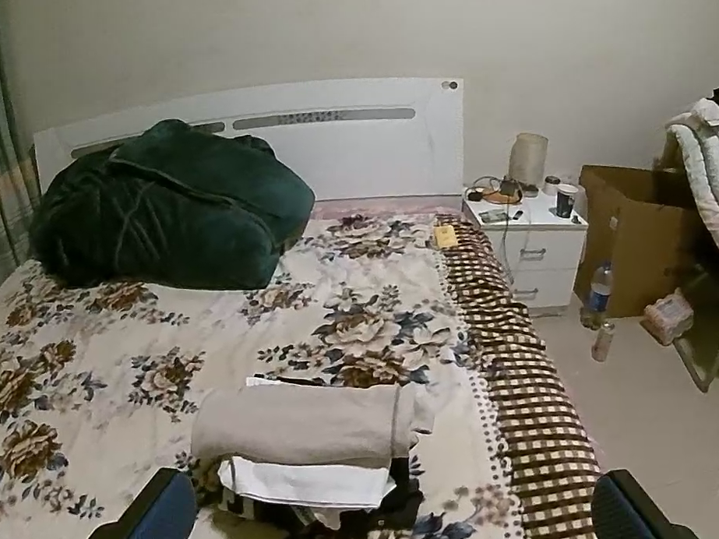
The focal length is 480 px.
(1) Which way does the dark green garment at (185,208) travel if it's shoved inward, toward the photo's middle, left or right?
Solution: right
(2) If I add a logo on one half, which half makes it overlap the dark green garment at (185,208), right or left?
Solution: left
